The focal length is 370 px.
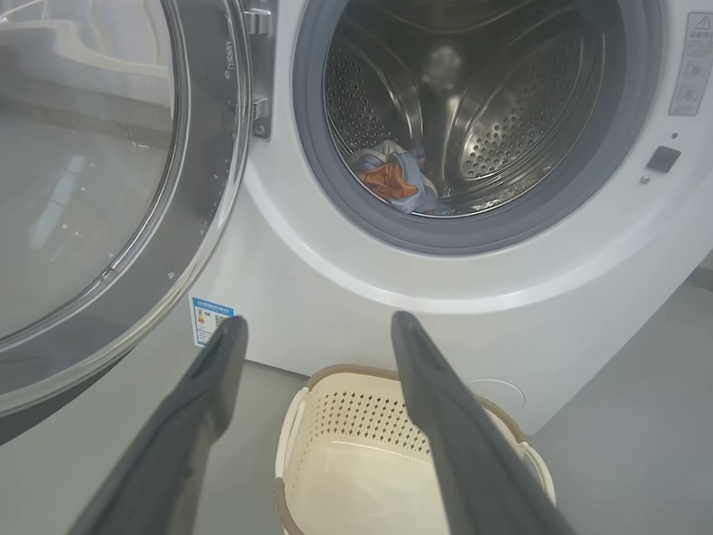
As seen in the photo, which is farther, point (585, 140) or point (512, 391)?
point (512, 391)

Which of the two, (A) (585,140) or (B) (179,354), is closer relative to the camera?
(A) (585,140)

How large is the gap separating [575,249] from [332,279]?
27.9 cm

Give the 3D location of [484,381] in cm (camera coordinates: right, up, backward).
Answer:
(18.0, -16.2, -53.9)

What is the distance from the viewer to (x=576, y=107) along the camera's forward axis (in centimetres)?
38.0

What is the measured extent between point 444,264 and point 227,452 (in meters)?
0.394

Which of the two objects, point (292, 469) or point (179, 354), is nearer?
point (292, 469)

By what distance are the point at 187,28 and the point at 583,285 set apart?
0.454m

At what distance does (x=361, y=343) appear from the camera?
1.748 feet

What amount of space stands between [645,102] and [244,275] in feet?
1.521

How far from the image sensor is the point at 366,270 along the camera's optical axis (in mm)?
475

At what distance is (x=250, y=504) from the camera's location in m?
0.465

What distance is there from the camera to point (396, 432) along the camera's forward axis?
0.542 meters

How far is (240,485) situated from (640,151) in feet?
1.950

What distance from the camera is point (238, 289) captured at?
19.83 inches

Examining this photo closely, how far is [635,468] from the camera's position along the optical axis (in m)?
0.623

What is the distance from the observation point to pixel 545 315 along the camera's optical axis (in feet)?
1.502

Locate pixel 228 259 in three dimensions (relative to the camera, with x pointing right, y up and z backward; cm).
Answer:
(-17.0, 1.0, -47.4)

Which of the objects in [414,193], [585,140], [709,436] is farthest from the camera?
[709,436]

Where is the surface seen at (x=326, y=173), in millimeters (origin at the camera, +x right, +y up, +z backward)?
(-35, 107, -416)

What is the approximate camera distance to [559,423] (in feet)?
2.175

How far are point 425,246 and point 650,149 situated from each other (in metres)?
0.231

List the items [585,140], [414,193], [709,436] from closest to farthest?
1. [585,140]
2. [414,193]
3. [709,436]
